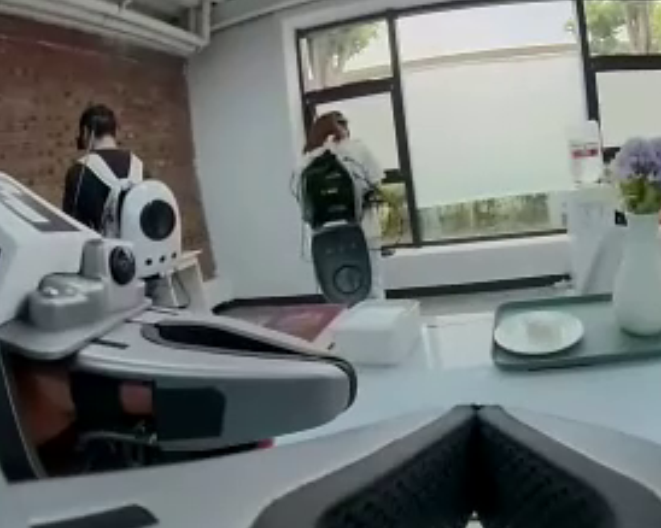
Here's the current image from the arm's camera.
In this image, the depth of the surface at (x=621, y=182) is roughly 0.4m.
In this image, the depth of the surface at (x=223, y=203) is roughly 3.8m.
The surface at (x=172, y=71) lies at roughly 3.4m from the camera.
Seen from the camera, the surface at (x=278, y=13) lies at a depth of 3.1m.
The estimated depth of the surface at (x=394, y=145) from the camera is 3.2m.
